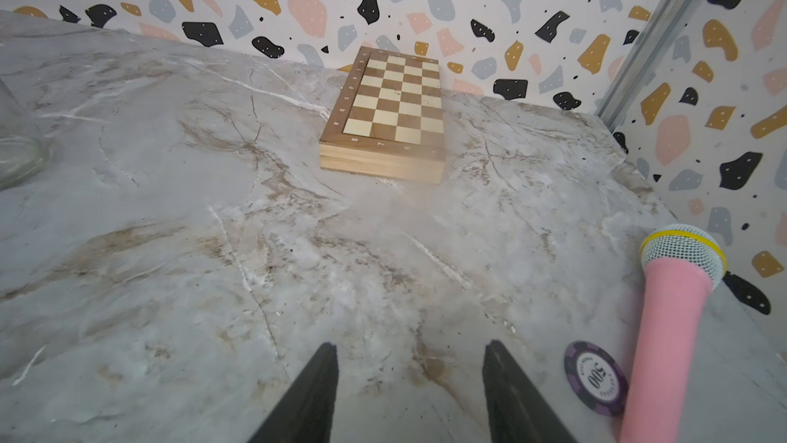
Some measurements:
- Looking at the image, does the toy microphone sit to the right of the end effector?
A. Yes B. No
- A. Yes
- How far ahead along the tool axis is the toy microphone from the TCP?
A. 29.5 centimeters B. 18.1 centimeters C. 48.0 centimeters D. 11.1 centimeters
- D. 11.1 centimeters
